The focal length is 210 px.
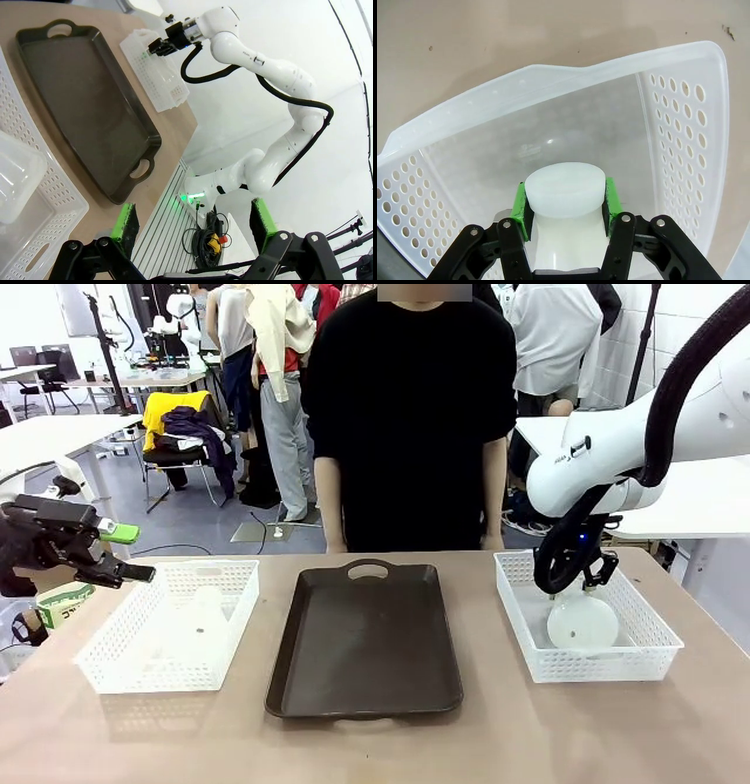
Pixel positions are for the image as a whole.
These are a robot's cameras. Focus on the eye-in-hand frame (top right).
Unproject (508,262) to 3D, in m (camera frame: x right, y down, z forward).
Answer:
(-0.023, 0.048, 0.075)

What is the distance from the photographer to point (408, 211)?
0.127m

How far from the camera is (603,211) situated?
129 millimetres

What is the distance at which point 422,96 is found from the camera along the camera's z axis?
5.39 inches

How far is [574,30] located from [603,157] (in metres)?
0.096

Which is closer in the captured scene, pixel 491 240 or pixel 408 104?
pixel 491 240

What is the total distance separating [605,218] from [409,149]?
0.111m

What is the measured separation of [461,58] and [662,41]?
0.142m

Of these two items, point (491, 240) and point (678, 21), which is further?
point (678, 21)

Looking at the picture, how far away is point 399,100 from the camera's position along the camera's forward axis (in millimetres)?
136

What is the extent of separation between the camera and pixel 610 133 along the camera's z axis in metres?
0.155

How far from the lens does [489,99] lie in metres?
0.069

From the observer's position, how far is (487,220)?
0.616ft

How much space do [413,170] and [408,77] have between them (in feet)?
0.252

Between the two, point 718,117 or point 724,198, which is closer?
point 718,117

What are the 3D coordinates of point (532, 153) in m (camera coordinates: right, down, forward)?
(-0.024, 0.007, 0.160)

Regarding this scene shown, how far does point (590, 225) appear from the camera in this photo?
0.408 ft

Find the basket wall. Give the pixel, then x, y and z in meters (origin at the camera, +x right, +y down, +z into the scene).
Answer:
(680,117), at (0.066, -0.015, 0.107)
